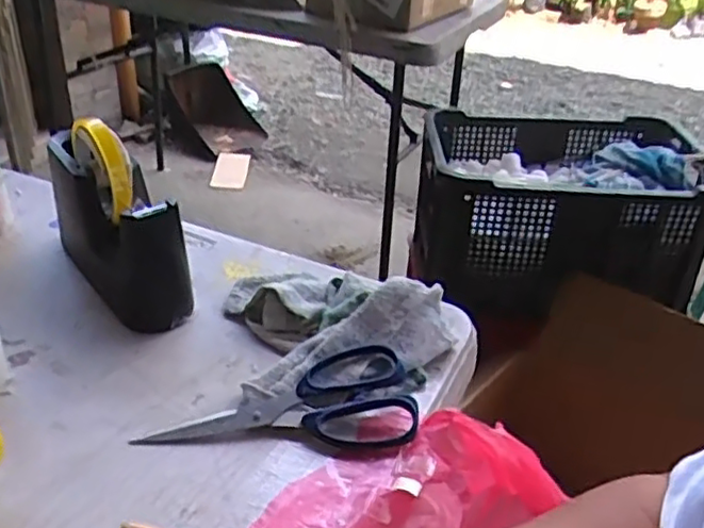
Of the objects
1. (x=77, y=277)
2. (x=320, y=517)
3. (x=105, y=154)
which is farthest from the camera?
(x=77, y=277)

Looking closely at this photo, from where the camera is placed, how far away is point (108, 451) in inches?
17.47

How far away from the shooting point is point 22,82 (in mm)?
2157

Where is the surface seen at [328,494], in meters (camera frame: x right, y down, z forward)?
(-0.014, 0.140, 0.425)

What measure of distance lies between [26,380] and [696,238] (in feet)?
3.75

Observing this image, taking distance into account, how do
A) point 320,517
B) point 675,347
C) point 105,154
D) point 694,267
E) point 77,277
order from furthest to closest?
point 694,267 > point 675,347 > point 77,277 > point 105,154 > point 320,517

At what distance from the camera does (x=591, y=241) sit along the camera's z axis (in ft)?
4.13

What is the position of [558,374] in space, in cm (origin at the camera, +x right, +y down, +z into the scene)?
(34.8, 18.6, 118.4)

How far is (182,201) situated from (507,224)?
5.267 feet

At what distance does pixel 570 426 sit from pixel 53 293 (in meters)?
0.92

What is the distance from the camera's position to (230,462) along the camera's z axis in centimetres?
44.0

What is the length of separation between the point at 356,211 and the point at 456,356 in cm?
211.2

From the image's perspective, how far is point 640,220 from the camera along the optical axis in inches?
48.32

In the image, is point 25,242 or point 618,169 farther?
point 618,169

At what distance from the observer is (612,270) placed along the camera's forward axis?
51.55 inches

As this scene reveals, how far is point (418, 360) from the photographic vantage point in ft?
1.68

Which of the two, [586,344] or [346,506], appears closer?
[346,506]

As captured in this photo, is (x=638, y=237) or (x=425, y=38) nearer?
(x=638, y=237)

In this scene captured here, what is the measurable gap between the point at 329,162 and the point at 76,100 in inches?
38.75

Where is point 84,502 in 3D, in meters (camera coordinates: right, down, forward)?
(-0.157, 0.140, 0.408)

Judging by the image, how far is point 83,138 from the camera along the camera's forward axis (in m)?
0.56

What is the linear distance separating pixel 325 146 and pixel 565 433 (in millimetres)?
1901

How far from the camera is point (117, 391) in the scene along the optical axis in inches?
19.53
